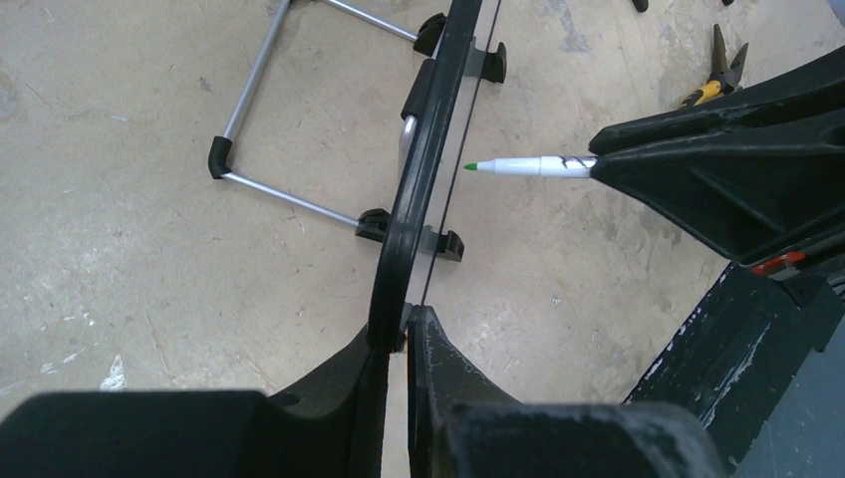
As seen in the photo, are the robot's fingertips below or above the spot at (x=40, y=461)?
above

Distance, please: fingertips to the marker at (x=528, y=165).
about 9.5 cm

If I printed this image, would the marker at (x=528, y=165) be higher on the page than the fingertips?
yes

